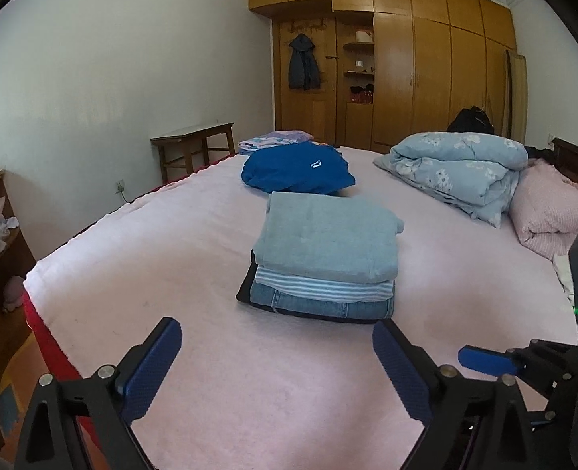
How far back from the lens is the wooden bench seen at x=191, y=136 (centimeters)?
~156.3 centimeters.
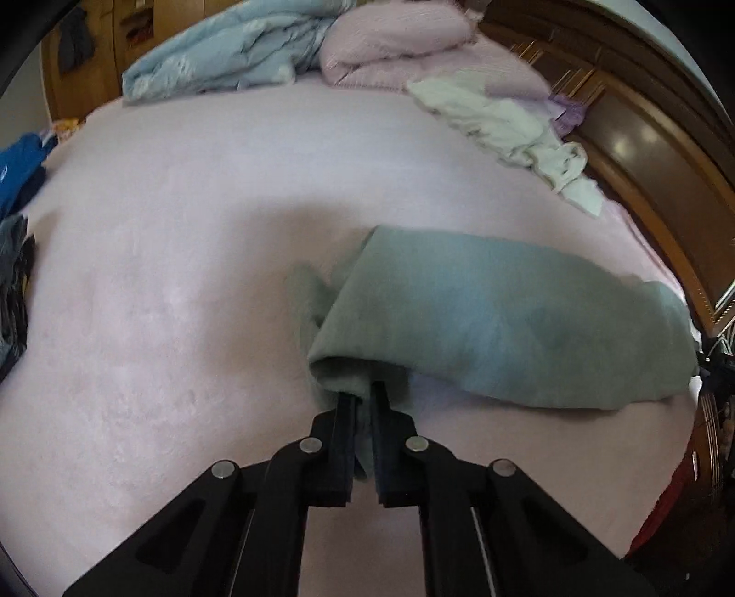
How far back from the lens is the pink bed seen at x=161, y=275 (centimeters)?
~17.7 centimeters.
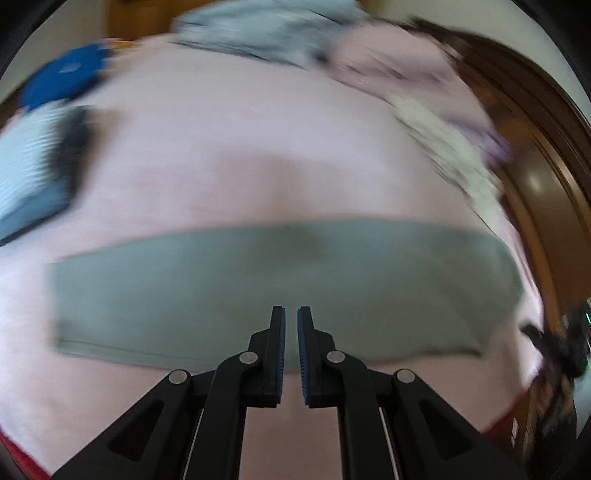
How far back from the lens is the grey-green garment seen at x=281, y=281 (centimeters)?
~21.0 centimeters.
